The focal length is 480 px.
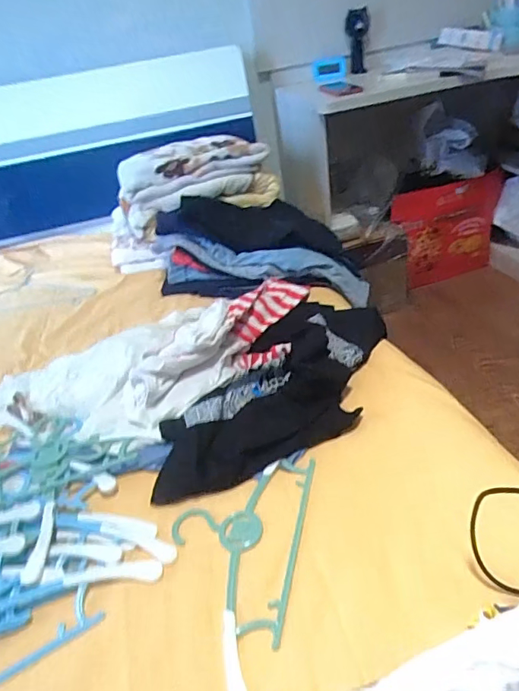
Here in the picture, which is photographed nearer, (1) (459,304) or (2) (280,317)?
(2) (280,317)

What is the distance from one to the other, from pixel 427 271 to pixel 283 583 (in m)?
1.556

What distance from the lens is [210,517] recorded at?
0.615 m

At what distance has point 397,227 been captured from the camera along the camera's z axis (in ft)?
5.444

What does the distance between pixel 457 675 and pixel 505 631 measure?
5.5 centimetres

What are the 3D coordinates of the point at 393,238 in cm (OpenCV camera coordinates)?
(46.1, -37.0, 165.0)

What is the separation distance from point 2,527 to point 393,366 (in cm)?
61.7

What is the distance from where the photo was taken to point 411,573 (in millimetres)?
528

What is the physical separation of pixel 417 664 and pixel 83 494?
45.4 centimetres

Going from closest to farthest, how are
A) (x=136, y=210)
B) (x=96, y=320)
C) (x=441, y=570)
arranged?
(x=441, y=570) < (x=96, y=320) < (x=136, y=210)

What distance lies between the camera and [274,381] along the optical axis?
787 mm

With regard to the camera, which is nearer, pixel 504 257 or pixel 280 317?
pixel 280 317

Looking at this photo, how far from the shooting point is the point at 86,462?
70.0cm

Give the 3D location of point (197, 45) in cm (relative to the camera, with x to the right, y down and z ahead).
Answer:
(-25.0, -122.6, 195.9)

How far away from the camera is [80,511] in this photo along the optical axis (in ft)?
2.105

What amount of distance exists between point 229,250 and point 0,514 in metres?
0.684

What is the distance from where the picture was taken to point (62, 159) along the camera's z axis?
152.0 cm

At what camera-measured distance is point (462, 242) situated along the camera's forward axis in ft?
6.068

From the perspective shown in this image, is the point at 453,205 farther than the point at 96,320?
Yes

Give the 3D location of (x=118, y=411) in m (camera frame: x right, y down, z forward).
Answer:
(-0.223, 0.105, 0.769)

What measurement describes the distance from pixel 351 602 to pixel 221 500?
0.204 metres

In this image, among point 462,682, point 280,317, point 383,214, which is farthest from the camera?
point 383,214

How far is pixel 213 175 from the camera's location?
1245mm
